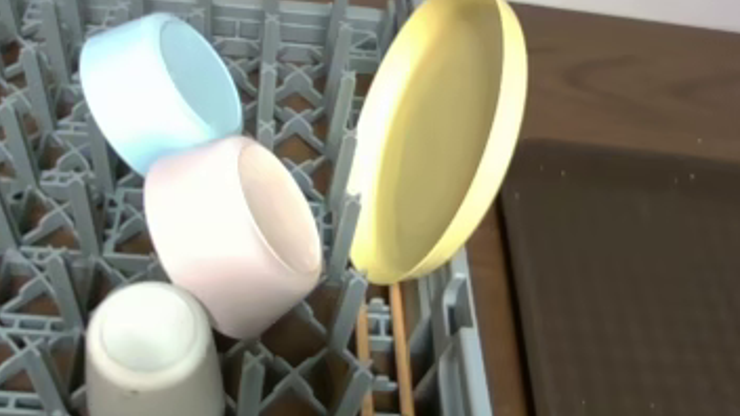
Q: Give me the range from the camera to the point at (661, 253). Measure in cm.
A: 54.6
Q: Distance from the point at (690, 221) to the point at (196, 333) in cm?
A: 42.4
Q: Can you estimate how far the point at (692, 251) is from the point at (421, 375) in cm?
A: 25.6
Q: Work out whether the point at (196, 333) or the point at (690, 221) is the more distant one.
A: point at (690, 221)
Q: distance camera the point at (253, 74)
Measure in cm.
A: 57.3
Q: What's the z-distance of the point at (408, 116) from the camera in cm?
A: 46.9
